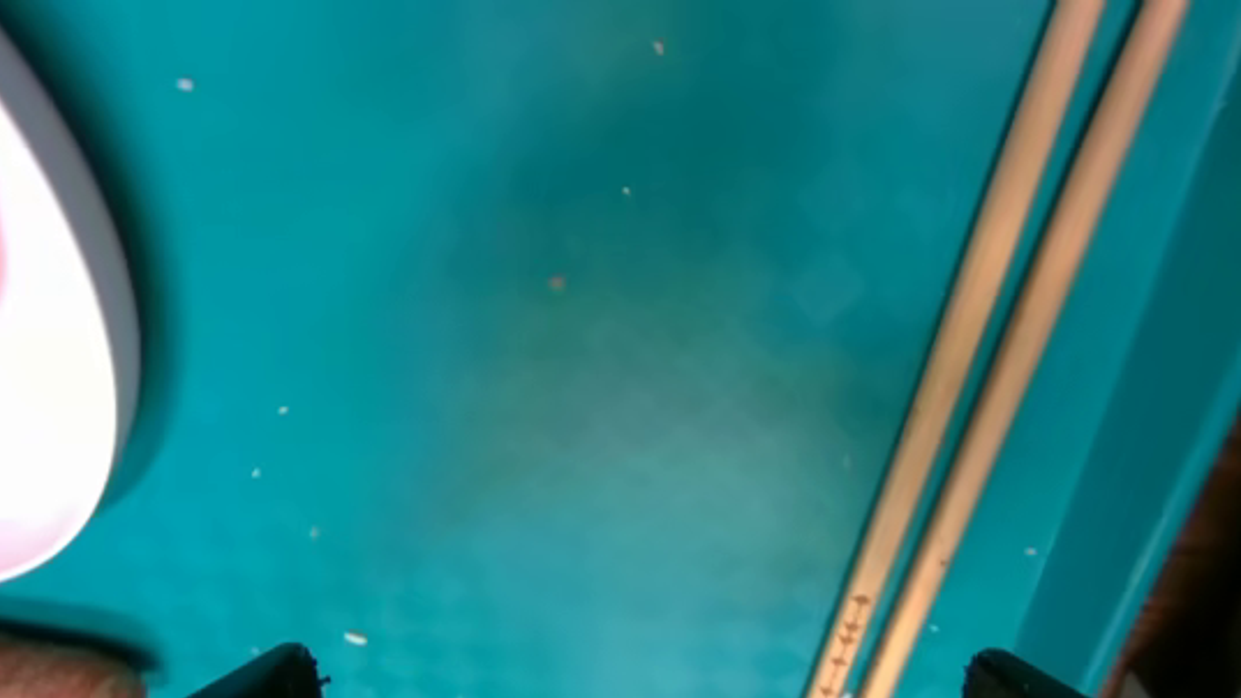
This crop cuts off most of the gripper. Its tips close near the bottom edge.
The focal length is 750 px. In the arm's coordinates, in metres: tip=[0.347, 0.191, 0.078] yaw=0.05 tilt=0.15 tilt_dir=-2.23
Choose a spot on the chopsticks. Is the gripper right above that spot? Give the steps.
Chopsticks: at (1008, 373)
Where the gripper would land: (675, 391)
Offset right in the picture ≈ 0.066 m
Offset up in the picture ≈ 0.010 m
Picture right, in the arm's axes = (cos(yaw), sin(yaw)) = (cos(0.05), sin(0.05)) = (0.999, 0.050)
Picture up, in the arm's axes = (-sin(yaw), cos(yaw)) = (-0.050, 0.999)
Move = offset right · picture right + offset up · picture up = 0.066 · (0.999, 0.050) + 0.010 · (-0.050, 0.999) = (0.065, 0.013) m
New position = tip + move = (0.347, 0.191) + (0.065, 0.013) = (0.412, 0.204) m
Distance to move = √(0.065² + 0.013²) = 0.066 m
Lined up (within 0.02 m)? 0.066 ≥ 0.02, so no
